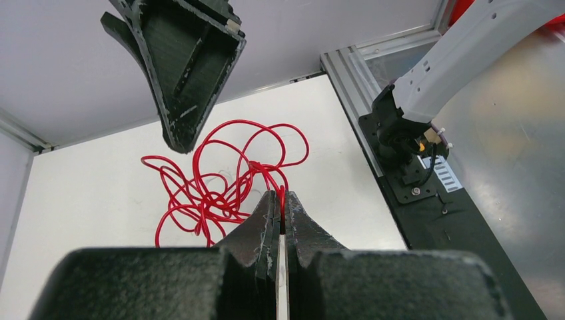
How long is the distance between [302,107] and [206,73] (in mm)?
446

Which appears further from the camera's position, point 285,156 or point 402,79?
point 285,156

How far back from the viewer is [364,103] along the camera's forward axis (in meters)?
0.615

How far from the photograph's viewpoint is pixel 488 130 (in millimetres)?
548

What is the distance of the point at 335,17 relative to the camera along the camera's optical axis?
0.625 metres

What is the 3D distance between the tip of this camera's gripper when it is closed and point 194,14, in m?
0.126

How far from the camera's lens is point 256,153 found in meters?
0.582

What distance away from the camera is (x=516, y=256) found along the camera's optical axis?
43.8 centimetres

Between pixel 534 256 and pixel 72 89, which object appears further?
pixel 72 89

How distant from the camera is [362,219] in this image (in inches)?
19.34

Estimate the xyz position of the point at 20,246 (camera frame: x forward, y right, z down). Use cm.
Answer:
(55.0, -51.3, 16.1)

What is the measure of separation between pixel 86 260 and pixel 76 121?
2.617 feet

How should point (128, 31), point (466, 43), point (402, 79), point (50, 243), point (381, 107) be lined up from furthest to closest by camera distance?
1. point (50, 243)
2. point (381, 107)
3. point (402, 79)
4. point (466, 43)
5. point (128, 31)

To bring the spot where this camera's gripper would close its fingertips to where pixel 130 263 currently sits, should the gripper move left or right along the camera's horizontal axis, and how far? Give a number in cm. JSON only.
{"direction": "left", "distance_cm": 1.6}

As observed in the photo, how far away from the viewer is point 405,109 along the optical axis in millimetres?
397

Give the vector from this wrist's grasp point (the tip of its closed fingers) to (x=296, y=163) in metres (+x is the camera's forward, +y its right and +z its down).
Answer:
(0.409, 0.020, -0.017)

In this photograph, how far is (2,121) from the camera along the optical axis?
0.613 meters

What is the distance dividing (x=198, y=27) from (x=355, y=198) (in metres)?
0.401

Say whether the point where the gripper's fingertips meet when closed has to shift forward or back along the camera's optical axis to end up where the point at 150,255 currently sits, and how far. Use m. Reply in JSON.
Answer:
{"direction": "back", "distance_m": 0.116}

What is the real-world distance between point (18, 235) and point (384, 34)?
898 millimetres

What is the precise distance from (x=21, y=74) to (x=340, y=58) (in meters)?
0.658

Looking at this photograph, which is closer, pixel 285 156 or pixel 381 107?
pixel 381 107

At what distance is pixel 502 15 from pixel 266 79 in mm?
519

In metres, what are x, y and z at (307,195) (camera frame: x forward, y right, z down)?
(0.526, 0.038, 0.058)

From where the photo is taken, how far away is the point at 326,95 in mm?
633

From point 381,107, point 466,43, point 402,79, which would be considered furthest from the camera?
point 381,107

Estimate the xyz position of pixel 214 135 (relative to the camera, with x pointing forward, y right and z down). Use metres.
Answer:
(0.617, -0.154, -0.058)
